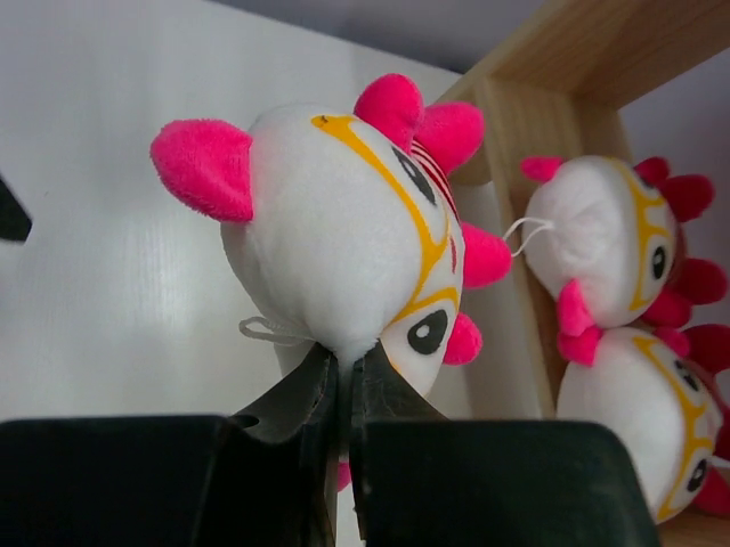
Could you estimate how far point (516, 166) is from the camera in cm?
37.6

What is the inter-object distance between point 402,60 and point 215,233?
0.384 meters

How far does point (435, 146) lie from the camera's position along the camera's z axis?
178 millimetres

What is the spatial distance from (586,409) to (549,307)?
86 mm

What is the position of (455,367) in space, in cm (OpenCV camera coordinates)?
(11.0, 11.3, 56.2)

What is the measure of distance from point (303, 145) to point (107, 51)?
1.456 ft

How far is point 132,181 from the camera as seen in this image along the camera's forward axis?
430 millimetres

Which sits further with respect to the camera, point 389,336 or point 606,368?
point 606,368

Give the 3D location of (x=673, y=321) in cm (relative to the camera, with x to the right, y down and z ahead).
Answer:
(22.9, 3.4, 33.3)

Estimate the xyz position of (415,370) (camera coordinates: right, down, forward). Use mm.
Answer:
(16, 30, 146)

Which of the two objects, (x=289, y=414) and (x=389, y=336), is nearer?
(x=289, y=414)

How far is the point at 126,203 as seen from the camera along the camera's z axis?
42.3 centimetres

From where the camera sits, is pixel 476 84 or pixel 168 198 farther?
pixel 168 198

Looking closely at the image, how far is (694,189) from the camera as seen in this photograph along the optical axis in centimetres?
35.2

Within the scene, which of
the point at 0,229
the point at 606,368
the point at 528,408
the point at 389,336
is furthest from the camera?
the point at 528,408

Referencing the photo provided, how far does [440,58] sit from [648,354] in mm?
577

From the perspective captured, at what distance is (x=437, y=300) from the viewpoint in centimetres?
14.4

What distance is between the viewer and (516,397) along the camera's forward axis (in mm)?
597

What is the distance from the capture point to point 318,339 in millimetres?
122

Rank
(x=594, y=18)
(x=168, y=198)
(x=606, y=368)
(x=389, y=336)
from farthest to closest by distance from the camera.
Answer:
(x=168, y=198)
(x=594, y=18)
(x=606, y=368)
(x=389, y=336)

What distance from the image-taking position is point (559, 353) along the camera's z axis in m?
0.342

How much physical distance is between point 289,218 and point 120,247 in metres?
0.356

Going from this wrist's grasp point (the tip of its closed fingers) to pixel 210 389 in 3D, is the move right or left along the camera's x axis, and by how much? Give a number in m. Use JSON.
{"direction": "left", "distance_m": 0.142}

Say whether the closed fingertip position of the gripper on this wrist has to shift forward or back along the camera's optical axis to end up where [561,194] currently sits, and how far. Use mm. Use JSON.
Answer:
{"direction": "forward", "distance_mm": 158}

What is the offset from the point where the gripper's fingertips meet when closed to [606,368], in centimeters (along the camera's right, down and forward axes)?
(16.0, 4.0, 14.0)

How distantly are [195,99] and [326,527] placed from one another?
50.0 centimetres

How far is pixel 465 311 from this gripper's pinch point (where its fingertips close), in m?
0.463
